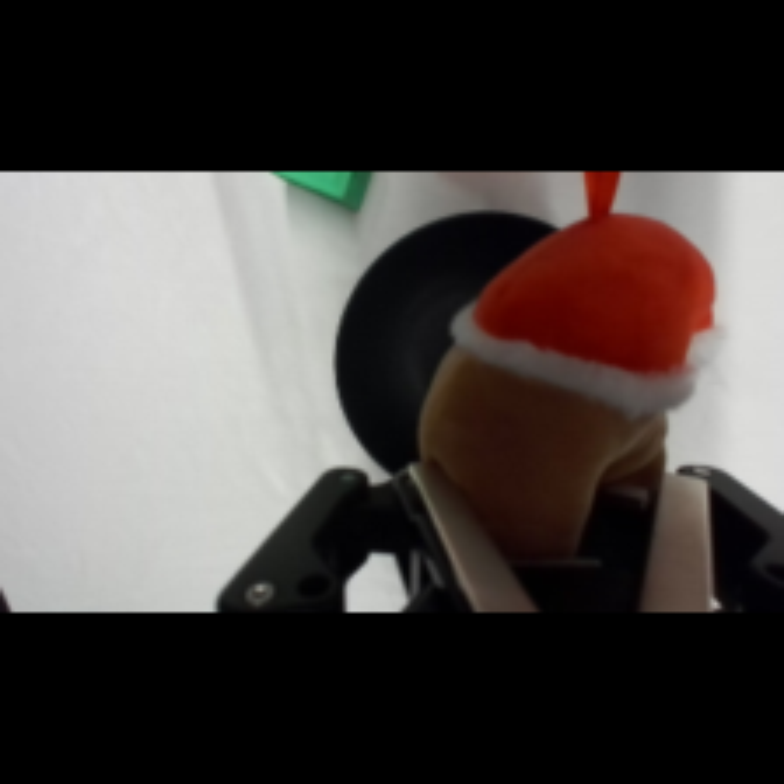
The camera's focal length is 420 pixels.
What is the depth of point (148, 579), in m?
0.39
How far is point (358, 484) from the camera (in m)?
0.11
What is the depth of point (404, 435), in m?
0.30
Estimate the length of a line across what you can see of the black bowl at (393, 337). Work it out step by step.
True size ≈ 14.7 cm
Opposite edges: (353, 429), (481, 215)
Size in the image = √((481 − 353)² + (429 − 215)²) = 249 px
